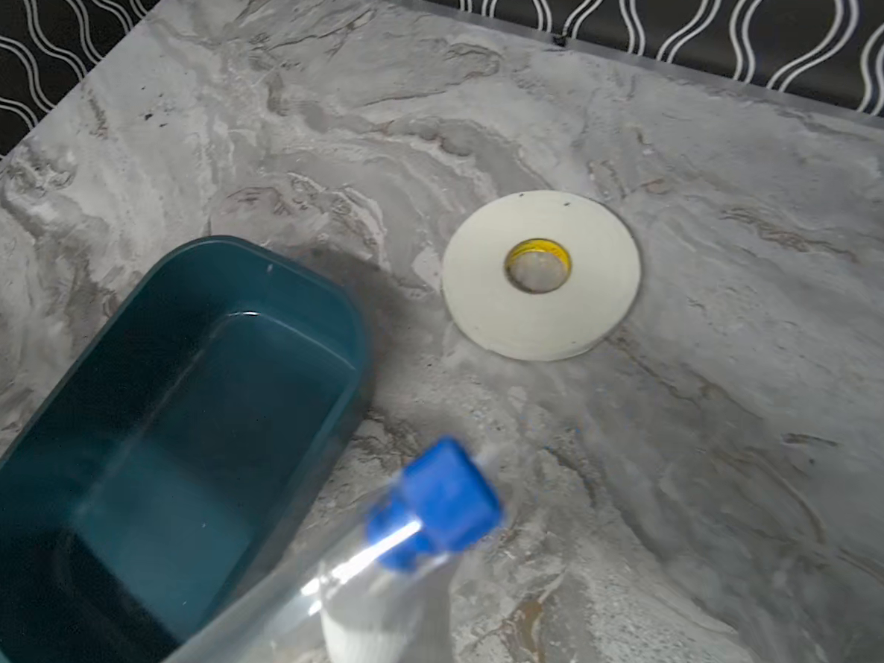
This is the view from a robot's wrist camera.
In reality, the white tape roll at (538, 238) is 12cm wide.
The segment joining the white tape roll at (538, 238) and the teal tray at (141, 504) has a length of 31cm.
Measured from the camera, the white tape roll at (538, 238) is 34cm away.
